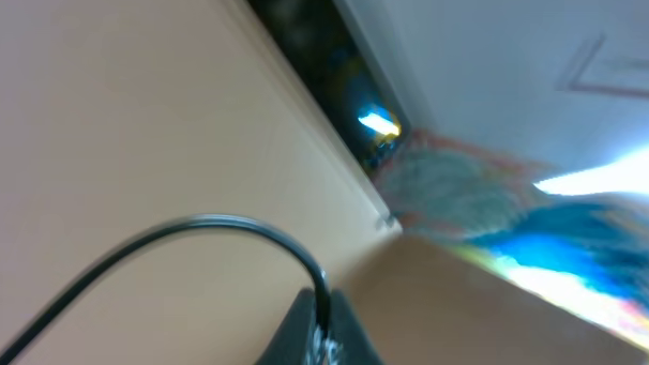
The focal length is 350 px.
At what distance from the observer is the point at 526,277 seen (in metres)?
2.229

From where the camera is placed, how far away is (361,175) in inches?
35.56

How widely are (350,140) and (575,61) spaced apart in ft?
5.429

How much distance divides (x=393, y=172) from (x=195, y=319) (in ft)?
9.158

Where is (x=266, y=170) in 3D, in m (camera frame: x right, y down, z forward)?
(-0.114, -0.023, 0.681)

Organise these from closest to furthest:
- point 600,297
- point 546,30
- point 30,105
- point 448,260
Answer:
1. point 30,105
2. point 448,260
3. point 546,30
4. point 600,297

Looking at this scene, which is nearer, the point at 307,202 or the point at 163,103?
the point at 163,103

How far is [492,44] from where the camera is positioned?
2.056 metres

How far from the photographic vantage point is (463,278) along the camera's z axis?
39.27 inches

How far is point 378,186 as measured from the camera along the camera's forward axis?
3329 millimetres

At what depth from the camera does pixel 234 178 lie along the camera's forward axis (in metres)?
0.636

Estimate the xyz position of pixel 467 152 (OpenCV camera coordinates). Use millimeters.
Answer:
(1213, -255, 2937)

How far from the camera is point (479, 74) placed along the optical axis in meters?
2.285

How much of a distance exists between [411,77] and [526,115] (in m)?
0.862

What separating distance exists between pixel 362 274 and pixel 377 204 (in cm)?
22.4

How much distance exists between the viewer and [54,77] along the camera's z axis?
1.361ft

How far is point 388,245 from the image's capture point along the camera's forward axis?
1106 mm

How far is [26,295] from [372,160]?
299.3 centimetres

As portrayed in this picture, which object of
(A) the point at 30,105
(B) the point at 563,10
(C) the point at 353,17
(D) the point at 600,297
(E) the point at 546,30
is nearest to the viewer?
(A) the point at 30,105

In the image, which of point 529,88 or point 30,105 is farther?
point 529,88

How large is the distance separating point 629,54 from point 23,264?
92.36 inches

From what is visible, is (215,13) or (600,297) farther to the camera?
(600,297)

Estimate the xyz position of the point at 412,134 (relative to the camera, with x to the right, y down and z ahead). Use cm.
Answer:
(85.5, -46.7, 336.0)
